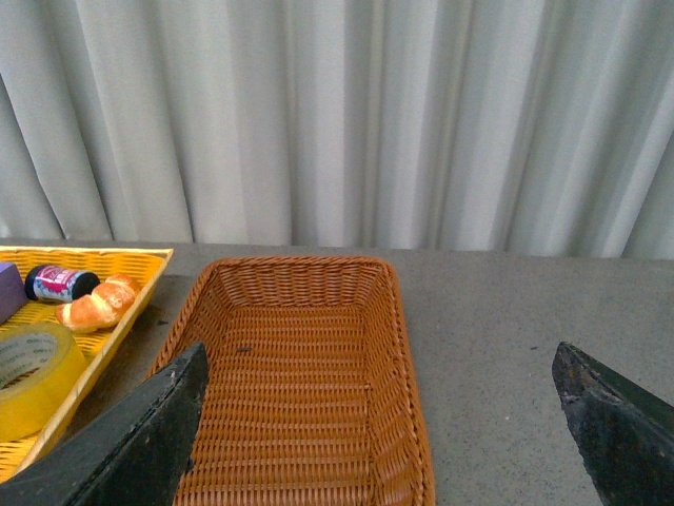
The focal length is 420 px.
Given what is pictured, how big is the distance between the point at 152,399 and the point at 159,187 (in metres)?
0.656

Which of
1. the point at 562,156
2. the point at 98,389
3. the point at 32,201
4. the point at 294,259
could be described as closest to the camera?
the point at 98,389

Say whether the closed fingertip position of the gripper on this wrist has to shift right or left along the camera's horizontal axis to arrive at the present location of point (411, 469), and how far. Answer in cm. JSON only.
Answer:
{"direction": "right", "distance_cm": 4.7}

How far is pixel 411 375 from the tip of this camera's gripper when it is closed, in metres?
0.295

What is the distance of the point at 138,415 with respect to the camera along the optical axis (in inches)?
2.80

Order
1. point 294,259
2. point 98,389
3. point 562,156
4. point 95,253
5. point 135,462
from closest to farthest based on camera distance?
point 135,462 < point 98,389 < point 294,259 < point 95,253 < point 562,156

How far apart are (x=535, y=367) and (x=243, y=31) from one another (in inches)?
21.83

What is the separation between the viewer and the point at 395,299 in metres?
0.475

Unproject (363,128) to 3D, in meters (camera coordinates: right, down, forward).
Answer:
(0.041, -0.201, 0.649)

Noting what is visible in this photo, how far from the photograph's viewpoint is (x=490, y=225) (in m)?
0.692

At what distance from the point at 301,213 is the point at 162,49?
0.316 metres

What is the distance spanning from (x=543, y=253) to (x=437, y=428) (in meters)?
0.442

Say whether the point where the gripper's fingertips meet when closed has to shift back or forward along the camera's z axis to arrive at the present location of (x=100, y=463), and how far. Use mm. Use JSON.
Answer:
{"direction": "back", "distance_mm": 39}

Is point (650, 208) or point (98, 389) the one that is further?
point (650, 208)

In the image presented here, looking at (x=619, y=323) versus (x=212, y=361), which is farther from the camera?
(x=619, y=323)

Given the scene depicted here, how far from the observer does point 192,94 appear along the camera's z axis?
2.010ft

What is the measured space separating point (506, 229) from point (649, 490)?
2.291 ft

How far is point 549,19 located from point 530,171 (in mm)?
222

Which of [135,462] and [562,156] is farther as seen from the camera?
[562,156]

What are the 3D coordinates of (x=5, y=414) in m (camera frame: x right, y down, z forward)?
(-0.295, 0.139, 0.369)

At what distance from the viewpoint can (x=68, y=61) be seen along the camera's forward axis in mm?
599

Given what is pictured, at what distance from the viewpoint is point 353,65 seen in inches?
23.17

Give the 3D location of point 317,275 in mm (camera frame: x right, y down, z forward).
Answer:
(-26, 23, 550)

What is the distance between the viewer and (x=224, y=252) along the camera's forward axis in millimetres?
707

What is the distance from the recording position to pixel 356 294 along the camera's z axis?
55.5 cm

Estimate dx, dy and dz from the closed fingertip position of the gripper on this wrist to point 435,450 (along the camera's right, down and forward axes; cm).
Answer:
(8.2, 15.5, 28.4)

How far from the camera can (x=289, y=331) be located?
50.9 centimetres
